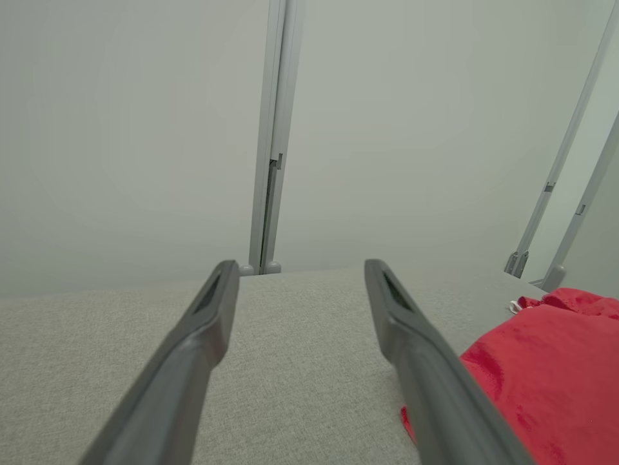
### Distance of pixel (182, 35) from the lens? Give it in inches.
About 21.2 in.

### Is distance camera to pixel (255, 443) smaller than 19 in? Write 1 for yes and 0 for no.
1

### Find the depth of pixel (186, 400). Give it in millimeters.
About 61 mm.

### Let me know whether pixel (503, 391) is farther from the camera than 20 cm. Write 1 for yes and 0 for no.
1

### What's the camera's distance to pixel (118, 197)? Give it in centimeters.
About 57.9 cm.

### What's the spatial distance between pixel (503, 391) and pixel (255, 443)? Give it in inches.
About 7.9 in.

